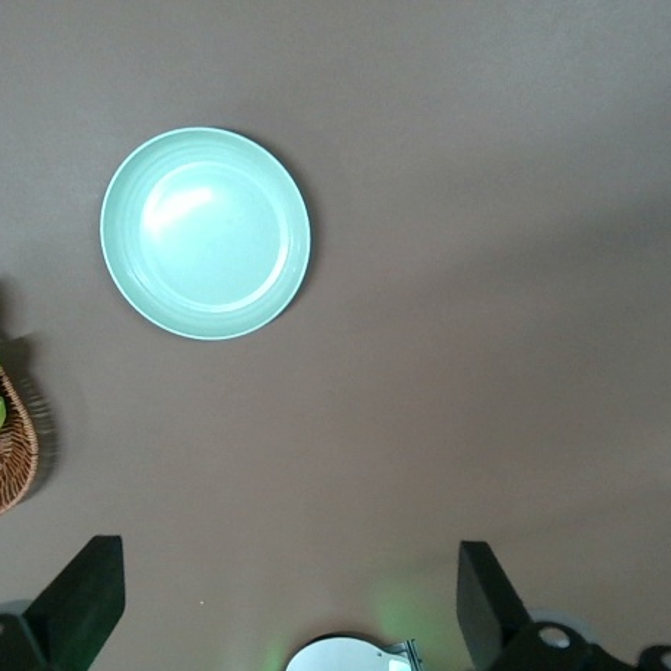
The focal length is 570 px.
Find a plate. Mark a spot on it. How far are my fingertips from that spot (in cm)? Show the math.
Where the fingertips would meet: at (291, 573), depth ≈ 16.4 cm
Plate: at (203, 213), depth ≈ 55.2 cm
Ahead = object depth - fingertip depth = 55.2 - 16.4 = 38.8 cm
Right of the fingertips ≈ -11.0 cm
Down from the fingertips ≈ -20.3 cm
Total distance = √(ahead² + right² + down²) = √(38.8² + (-11.0)² + (-20.3)²) = 45.2 cm
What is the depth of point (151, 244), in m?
0.560
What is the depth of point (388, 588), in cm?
70.2
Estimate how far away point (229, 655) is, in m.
0.731
